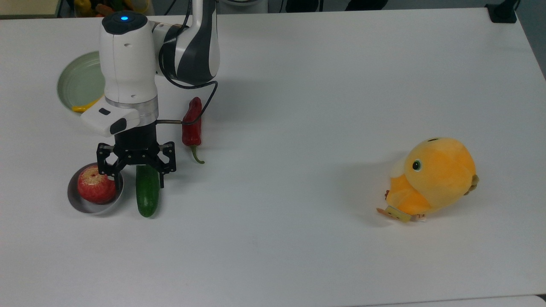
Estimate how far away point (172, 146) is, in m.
0.756
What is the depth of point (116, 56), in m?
0.590
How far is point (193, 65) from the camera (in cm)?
66.4
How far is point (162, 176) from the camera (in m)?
0.783
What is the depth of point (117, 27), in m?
0.579
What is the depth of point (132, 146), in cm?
69.6
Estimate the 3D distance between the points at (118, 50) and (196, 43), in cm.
13.2
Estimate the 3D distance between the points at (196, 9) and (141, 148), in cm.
26.9
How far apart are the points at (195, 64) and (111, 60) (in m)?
0.135
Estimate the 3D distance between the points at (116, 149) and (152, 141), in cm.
7.1
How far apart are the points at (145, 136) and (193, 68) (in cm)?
15.3
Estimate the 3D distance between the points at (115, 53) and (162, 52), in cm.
9.5
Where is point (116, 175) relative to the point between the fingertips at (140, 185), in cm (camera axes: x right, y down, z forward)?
-3.5, -2.5, -3.8
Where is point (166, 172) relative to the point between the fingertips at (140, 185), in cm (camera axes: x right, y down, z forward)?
5.9, -2.8, -1.4
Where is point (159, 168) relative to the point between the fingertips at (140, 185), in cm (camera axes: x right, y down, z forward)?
4.9, -3.7, -3.0
